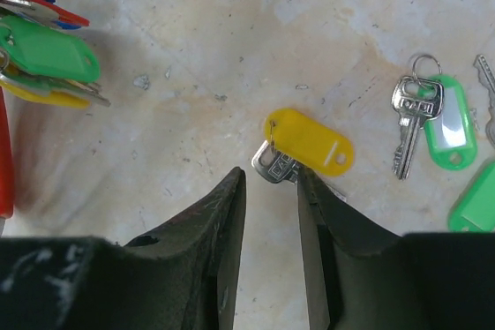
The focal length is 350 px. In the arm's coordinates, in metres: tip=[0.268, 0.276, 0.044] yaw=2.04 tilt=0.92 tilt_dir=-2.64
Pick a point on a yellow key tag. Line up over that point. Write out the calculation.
Yellow key tag: at (301, 138)
Spot straight below the gripper: (276, 169)
Offset right in the image ~ 0.013 m
Offset up in the image ~ 0.016 m
Image right, in the arm's axes = (cos(yaw), sin(yaw)) = (cos(2.04), sin(2.04)) = (-0.452, 0.892)
Image up, in the arm's axes = (-sin(yaw), cos(yaw)) = (-0.892, -0.452)
Move = offset right * image right + offset up * image up = 0.013 * (-0.452, 0.892) + 0.016 * (-0.892, -0.452) = (-0.020, 0.004) m
Goal = tip + move = (0.268, 0.276) + (-0.020, 0.004) = (0.248, 0.280) m
Distance to move = sqrt((-0.020)**2 + 0.004**2) = 0.02040 m
Already lined up (within 0.02 m)? 0.02040 >= 0.02, so no
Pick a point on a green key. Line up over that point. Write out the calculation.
Green key: at (40, 50)
Spot straight below the gripper: (276, 169)
Offset right in the image ~ -0.089 m
Offset up in the image ~ 0.048 m
Image right, in the arm's axes = (cos(yaw), sin(yaw)) = (cos(2.04), sin(2.04)) = (-0.452, 0.892)
Image up, in the arm's axes = (-sin(yaw), cos(yaw)) = (-0.892, -0.452)
Move = offset right * image right + offset up * image up = -0.089 * (-0.452, 0.892) + 0.048 * (-0.892, -0.452) = (-0.003, -0.101) m
Goal = tip + move = (0.268, 0.276) + (-0.003, -0.101) = (0.265, 0.175) m
Distance to move = sqrt((-0.003)**2 + (-0.101)**2) = 0.101 m
Already lined up (within 0.02 m)? 0.101 >= 0.02, so no
